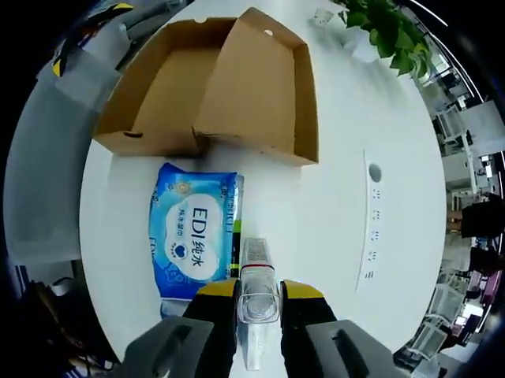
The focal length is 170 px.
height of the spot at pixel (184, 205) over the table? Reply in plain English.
Relative to the table, the height of the spot at pixel (184, 205) is 1.3 inches.
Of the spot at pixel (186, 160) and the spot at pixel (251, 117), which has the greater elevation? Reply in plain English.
Of the spot at pixel (186, 160) and the spot at pixel (251, 117), the spot at pixel (251, 117) is higher.
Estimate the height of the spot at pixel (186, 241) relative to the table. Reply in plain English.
Measured up from the table, the spot at pixel (186, 241) is at 1.3 inches.
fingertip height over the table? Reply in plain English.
The tool tip's height over the table is 4.3 inches.
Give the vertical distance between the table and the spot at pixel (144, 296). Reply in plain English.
Measured up from the table, the spot at pixel (144, 296) is at 0.0 inches.
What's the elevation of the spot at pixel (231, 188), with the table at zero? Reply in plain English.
Relative to the table, the height of the spot at pixel (231, 188) is 1.5 inches.
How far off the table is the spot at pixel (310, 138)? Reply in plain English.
The spot at pixel (310, 138) is 1.4 inches above the table.
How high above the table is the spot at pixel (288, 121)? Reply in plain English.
The spot at pixel (288, 121) is 0.6 inches above the table.
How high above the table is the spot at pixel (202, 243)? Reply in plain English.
The spot at pixel (202, 243) is 1.3 inches above the table.
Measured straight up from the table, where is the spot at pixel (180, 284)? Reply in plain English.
The spot at pixel (180, 284) is 1.2 inches above the table.
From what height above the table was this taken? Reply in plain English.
The camera is 9.3 inches above the table.
